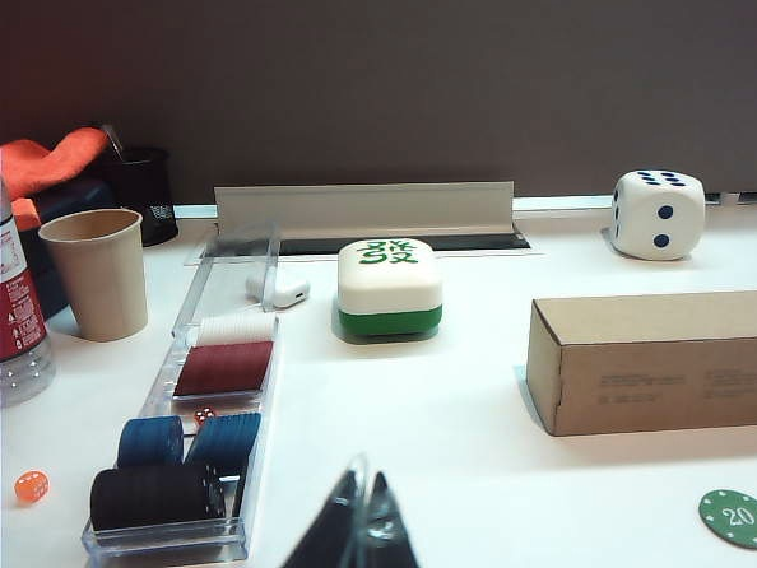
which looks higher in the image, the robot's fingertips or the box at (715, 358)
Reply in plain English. In the image, the box at (715, 358) appears higher than the robot's fingertips.
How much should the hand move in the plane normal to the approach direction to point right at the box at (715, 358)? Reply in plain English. It's 7.5in to the right and 5.7in down.
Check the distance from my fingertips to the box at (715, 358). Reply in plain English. 12.8in, roughly.
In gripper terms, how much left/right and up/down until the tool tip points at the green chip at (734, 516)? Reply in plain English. Translate 6.9in to the right and 7.4in down.
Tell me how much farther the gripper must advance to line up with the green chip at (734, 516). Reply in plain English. Approximately 5.6in.
